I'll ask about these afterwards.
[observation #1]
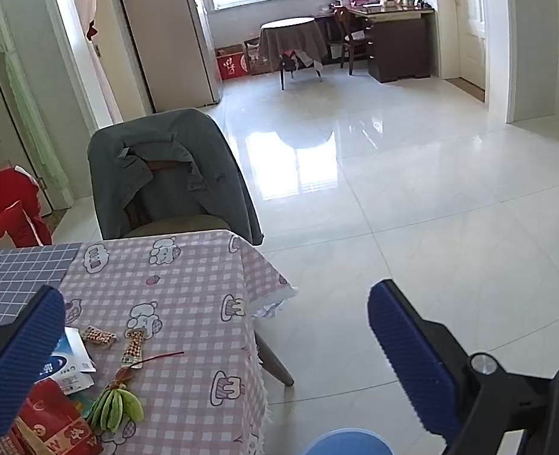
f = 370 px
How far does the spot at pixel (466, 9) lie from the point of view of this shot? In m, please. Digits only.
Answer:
2.85
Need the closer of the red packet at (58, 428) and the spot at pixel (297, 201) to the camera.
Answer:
red packet at (58, 428)
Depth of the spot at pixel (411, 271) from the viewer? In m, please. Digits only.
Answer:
1.53
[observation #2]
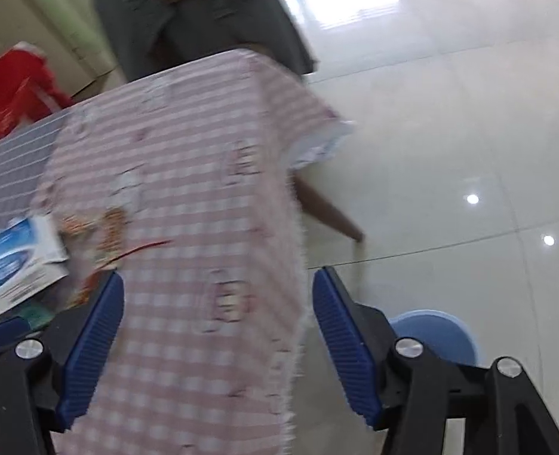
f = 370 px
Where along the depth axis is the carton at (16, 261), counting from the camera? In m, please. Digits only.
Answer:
0.34
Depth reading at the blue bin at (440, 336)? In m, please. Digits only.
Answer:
0.71
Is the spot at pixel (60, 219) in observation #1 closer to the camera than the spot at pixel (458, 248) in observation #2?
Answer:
no
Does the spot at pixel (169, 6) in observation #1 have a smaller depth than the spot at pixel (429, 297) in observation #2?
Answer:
no
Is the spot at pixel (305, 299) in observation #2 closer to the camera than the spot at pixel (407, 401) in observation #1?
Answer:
yes
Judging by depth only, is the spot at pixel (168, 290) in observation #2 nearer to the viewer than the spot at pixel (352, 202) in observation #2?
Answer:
yes
